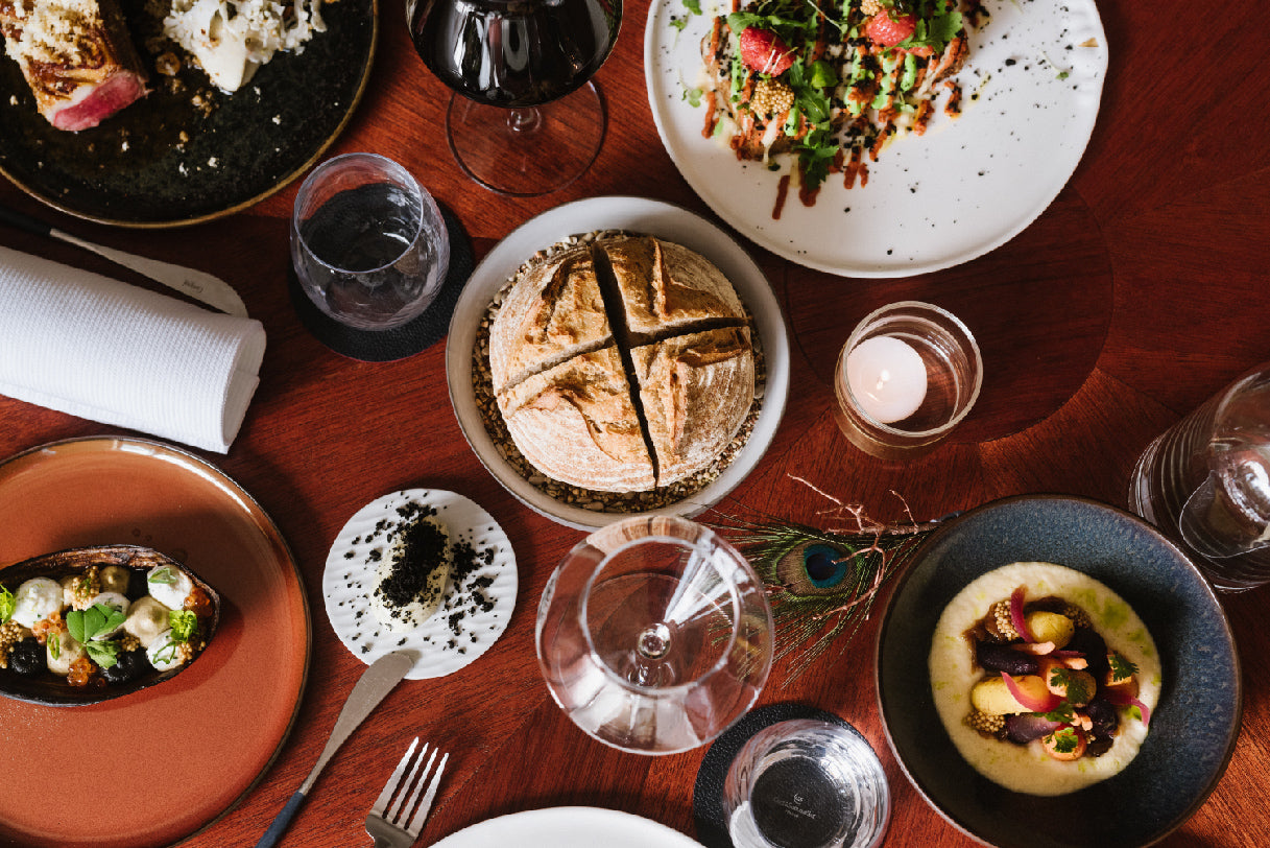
The z-distance from the camera to point (1125, 391) is seventy-five centimetres.
The clear glass candle holder near (906, 379) sits seventy-five centimetres from the camera.
The black round coaster near (402, 333) is at a depth of seventy-six centimetres.
The z-distance from the camera to point (694, 379) is sixty-seven centimetres.
